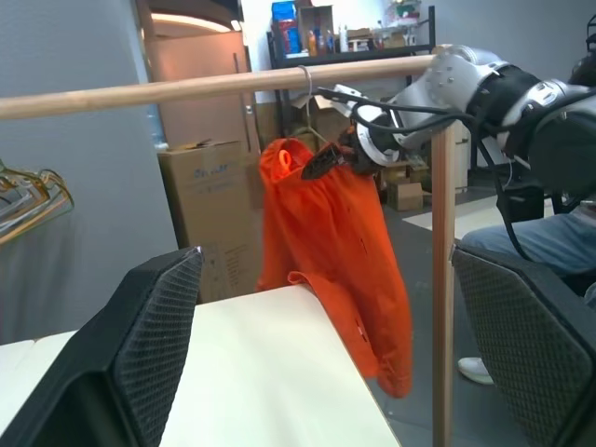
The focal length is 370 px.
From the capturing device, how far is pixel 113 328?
0.210 ft

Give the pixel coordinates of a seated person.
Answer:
[526, 247]

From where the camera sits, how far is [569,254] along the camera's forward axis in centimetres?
95.8

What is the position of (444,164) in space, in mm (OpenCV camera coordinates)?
(221, -94, 552)

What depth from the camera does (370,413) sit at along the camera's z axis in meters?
0.319

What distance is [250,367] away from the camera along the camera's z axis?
0.397 metres

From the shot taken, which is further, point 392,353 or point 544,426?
point 392,353

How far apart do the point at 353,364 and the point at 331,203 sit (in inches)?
9.01

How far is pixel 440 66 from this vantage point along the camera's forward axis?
1.152ft

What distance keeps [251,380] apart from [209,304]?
188 millimetres

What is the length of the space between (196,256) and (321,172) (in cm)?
40.8

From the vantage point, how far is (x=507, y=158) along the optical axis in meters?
0.335

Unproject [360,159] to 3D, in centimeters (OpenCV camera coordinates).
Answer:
(7.8, -8.2, 45.2)

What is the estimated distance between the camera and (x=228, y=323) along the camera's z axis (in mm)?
487

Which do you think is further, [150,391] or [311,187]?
[311,187]

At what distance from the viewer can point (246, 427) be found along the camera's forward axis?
0.318 m

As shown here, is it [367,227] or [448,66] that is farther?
[367,227]

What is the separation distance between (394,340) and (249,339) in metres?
0.239

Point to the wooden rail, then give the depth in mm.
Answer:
(186, 88), 424 mm

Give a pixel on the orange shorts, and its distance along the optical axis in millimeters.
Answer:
[328,243], 554 millimeters
